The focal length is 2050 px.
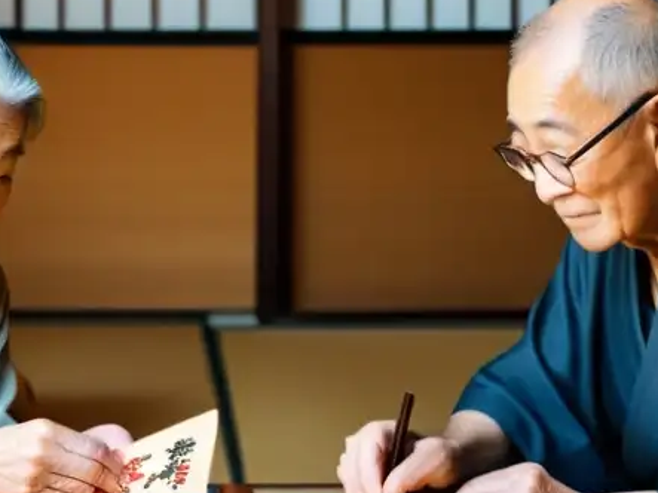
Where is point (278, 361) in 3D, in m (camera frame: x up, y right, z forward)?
(-0.31, -0.13, 5.45)

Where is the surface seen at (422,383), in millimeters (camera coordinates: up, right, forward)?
(-343, 233, 5147)

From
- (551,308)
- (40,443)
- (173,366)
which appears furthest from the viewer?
(173,366)

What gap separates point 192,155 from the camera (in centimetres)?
618

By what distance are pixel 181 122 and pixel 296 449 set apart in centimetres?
199

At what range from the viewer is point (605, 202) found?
2425mm

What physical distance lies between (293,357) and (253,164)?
0.88 m

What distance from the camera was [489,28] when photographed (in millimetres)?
6234

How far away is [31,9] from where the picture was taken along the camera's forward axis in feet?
20.1

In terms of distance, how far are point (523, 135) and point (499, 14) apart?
391 centimetres

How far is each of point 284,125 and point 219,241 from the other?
405mm

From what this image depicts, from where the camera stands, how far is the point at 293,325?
6.06 meters

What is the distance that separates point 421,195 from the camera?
20.4ft

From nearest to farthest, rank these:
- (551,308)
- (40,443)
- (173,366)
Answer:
(40,443) → (551,308) → (173,366)

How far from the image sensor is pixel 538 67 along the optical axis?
2.35 meters

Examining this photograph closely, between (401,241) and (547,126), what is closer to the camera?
(547,126)

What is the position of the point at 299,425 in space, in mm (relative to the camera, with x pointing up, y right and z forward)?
(-404, -67, 4629)

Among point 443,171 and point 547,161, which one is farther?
point 443,171

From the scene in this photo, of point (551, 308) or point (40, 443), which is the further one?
point (551, 308)

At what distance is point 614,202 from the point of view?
95.5 inches

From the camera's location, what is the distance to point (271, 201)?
6.16 metres

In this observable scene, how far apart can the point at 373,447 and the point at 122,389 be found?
2.72 meters

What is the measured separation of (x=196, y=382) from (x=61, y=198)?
3.92 feet
